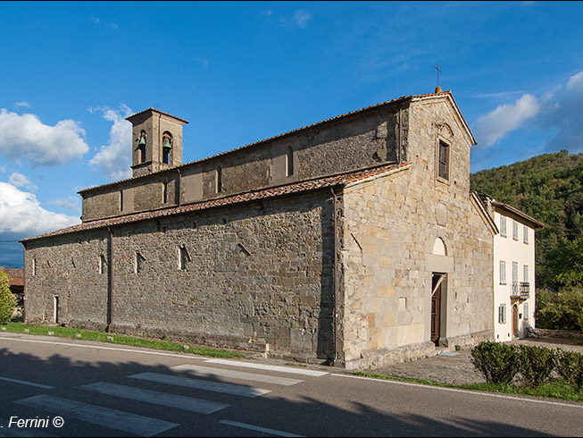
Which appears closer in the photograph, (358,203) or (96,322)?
(358,203)

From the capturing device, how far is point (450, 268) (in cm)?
1731

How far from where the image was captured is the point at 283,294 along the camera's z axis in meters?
13.5

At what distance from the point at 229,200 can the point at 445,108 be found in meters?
8.93

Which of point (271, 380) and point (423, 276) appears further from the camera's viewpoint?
point (423, 276)

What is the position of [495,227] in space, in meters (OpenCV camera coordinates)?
(9.38, 0.39, 21.01)

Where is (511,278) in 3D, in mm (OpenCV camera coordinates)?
(11876, 3212, 24783)

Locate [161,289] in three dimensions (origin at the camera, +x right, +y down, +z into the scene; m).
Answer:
(-5.19, 2.79, 17.98)

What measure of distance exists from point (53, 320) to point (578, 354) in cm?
2401

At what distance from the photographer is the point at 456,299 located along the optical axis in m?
17.8

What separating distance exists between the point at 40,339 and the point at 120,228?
5.68m

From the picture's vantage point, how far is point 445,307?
56.1 ft

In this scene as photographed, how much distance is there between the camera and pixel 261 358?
13050 millimetres

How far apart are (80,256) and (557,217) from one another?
833 inches

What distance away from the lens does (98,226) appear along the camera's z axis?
21.4m

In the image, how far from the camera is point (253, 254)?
573 inches

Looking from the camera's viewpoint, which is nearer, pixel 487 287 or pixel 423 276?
pixel 423 276

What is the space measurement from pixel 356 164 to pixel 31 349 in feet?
38.6

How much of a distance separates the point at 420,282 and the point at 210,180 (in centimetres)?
1050

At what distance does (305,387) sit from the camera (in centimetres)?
882

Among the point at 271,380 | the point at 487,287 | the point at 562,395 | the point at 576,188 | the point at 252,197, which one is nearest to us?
the point at 576,188

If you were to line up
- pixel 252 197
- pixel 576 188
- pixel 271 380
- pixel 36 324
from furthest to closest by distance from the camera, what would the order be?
1. pixel 36 324
2. pixel 252 197
3. pixel 271 380
4. pixel 576 188

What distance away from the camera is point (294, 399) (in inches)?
307
